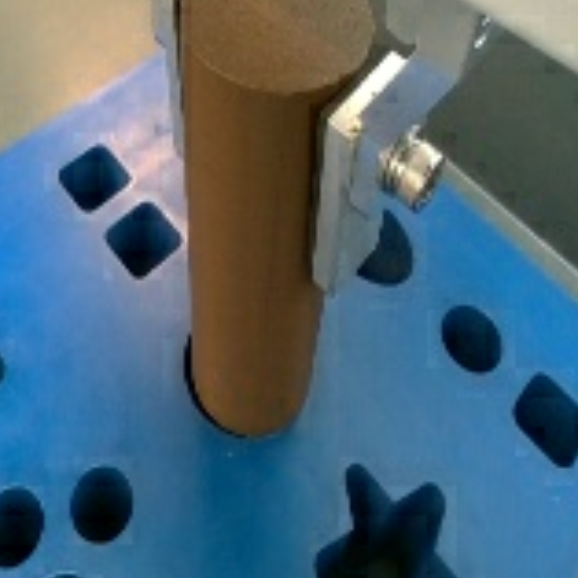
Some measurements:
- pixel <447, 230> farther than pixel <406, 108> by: 13 centimeters
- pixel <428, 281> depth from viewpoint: 22 centimeters
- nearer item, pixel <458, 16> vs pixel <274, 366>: pixel <458, 16>
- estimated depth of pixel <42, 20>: 35 centimeters
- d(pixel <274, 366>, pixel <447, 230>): 11 centimeters
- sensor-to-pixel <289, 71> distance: 11 centimeters
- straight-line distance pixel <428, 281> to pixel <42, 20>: 27 centimeters
